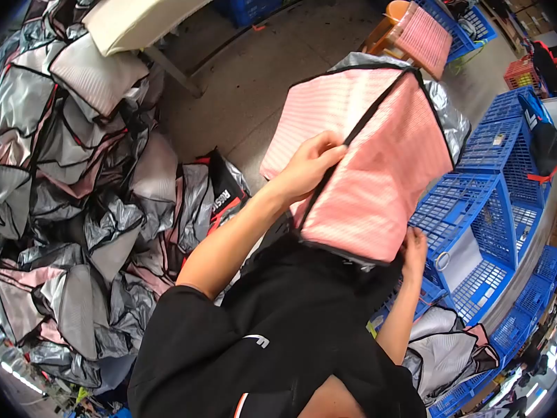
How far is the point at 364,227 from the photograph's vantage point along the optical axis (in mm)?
352

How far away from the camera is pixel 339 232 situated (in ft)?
1.141

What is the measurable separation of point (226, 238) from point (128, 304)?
907 mm

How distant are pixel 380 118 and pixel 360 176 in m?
0.099

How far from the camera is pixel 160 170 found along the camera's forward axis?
818mm

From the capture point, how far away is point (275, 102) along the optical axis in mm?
1039

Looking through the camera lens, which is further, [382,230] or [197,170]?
[197,170]

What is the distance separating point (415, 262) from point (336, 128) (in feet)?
1.198

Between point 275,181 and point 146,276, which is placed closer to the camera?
point 275,181

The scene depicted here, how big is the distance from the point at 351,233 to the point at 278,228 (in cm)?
19.5

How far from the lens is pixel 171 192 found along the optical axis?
86.1 centimetres

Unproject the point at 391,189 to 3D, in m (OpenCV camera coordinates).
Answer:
(0.212, -0.037, 0.361)

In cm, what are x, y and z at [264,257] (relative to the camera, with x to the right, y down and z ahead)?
(-3.2, 10.8, 46.8)

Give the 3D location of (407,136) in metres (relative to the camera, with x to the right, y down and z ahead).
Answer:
(0.231, -0.130, 0.316)

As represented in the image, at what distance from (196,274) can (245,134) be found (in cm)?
90.2

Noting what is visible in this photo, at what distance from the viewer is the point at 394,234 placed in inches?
15.08

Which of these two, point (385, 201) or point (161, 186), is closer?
point (385, 201)

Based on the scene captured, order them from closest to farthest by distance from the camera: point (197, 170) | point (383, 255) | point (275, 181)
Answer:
point (275, 181) < point (383, 255) < point (197, 170)

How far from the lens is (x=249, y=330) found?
0.237 metres

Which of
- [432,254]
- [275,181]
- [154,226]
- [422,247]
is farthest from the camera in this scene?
[154,226]

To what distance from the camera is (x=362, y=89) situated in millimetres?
337

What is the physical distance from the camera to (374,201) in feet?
1.111

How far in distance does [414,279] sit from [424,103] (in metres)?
0.391
